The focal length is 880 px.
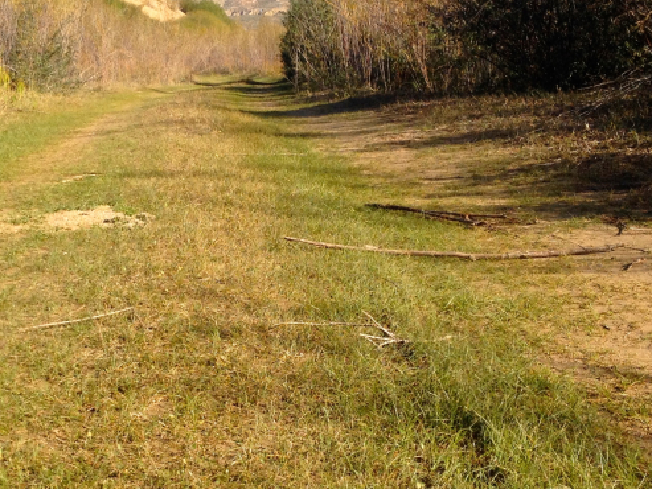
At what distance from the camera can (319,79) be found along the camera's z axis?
26.9 meters

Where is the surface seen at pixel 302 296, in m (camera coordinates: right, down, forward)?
(-0.14, 0.30, 5.08)

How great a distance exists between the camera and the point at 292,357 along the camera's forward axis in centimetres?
412

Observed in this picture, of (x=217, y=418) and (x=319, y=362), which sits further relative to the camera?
(x=319, y=362)

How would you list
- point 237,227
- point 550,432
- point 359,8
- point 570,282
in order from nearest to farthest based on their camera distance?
point 550,432 < point 570,282 < point 237,227 < point 359,8

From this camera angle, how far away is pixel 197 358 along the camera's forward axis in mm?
4064

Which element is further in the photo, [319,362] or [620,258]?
[620,258]

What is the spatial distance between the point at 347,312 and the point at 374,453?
1630 millimetres

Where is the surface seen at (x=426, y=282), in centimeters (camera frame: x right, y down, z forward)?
(61, 24, 561)

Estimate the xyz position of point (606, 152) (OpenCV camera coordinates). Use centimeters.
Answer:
(288, -95, 979)

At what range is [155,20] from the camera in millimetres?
46697

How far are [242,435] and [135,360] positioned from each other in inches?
36.2

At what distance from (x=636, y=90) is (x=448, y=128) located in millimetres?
2678

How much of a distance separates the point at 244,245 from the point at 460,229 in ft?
6.35

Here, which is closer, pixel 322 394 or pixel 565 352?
pixel 322 394

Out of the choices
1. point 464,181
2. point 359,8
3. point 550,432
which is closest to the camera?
point 550,432

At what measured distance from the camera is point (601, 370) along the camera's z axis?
4.17 m

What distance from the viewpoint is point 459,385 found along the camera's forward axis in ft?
12.5

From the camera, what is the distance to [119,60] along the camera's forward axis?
112 ft

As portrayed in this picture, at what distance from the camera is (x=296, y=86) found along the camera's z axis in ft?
99.0

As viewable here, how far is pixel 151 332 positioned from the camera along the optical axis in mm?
4385

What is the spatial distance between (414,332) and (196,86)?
36514mm

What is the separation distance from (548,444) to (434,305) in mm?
1810
